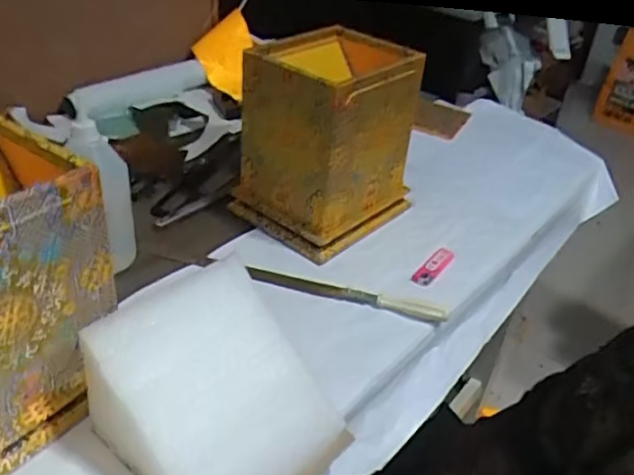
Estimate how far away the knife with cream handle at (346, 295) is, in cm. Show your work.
Edges: (247, 270), (447, 318)
Real size ≈ 23.3 cm
Size in pixels = √((447 - 247)² + (318 - 270)²) = 206 px
Focal length ≈ 600 px
Depth = focal length × real size / size in pixels = 600 × 23.3 / 206 = 67.9 cm
